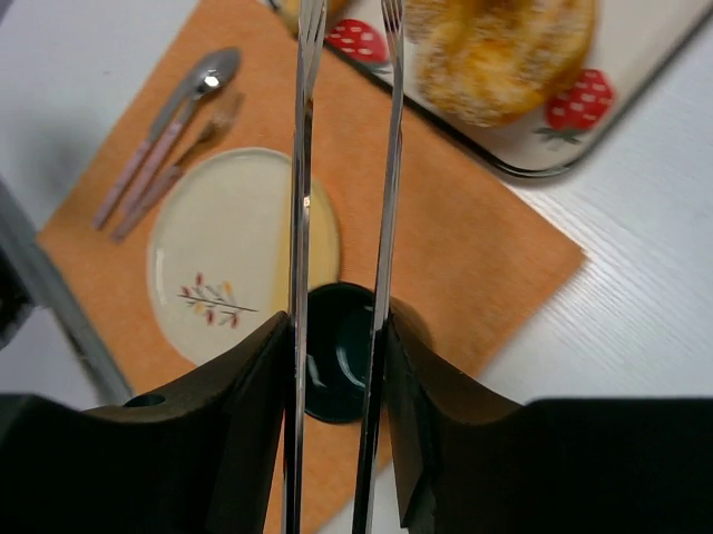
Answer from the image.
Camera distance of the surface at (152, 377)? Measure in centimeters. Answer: Looks like 42.6cm.
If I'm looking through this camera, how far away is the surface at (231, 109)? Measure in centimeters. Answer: The camera is 43.4cm from the surface at (231, 109).
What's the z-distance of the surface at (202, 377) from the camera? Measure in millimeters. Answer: 89mm.
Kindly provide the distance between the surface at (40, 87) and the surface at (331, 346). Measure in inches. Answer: Around 21.4in.
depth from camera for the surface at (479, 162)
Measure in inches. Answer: Maybe 13.2in.
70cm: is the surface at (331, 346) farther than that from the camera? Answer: No
